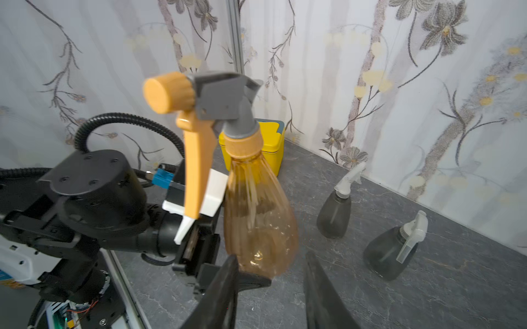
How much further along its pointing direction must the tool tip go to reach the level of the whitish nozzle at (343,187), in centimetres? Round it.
30
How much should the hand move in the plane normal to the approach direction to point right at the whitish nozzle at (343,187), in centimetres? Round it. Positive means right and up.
(17, -16)
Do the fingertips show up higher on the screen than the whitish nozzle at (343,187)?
no
